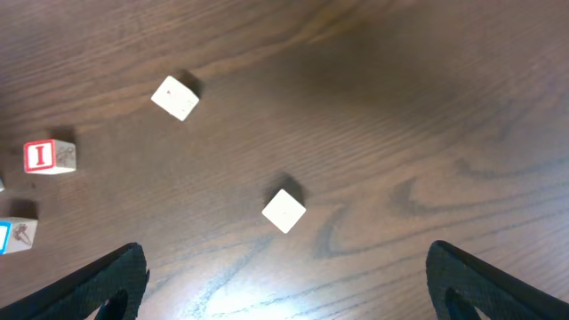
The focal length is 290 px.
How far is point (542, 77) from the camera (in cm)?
31.5
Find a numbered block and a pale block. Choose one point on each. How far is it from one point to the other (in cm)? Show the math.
Numbered block: at (50, 155), depth ≈ 28.2 cm
Pale block: at (283, 212), depth ≈ 27.0 cm
Gap across the image ≈ 23.6 cm
Depth gap = 28.2 − 27.0 = 1.2 cm
Straight-line distance = √(gap across the image² + depth gap²) = √(23.6² + 1.2²) = 23.6 cm
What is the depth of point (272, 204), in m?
0.27
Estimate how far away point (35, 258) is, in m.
0.30
